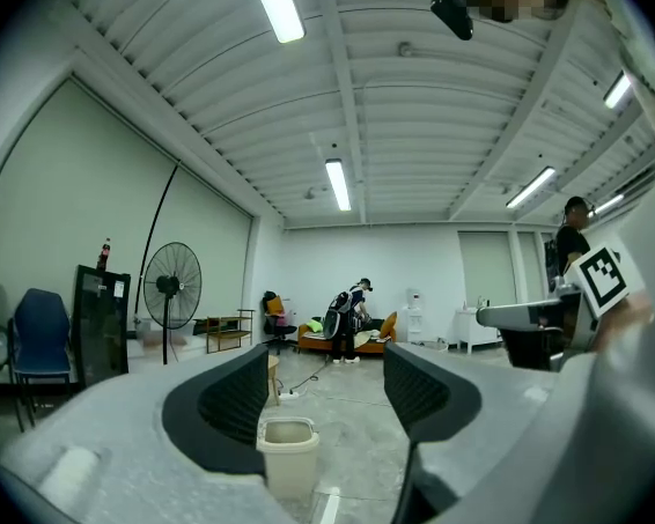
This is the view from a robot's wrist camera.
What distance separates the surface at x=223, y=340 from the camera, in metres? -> The camera is 2.271 metres from the surface at x=223, y=340.
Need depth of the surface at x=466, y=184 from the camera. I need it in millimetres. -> Approximately 2363 millimetres.
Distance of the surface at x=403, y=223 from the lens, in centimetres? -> Maybe 372.0 centimetres.
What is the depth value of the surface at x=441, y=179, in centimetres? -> Close to 239.2 centimetres.
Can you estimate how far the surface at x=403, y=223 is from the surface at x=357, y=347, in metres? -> Estimated: 2.794 metres.
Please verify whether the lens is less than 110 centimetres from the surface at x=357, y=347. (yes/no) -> No.
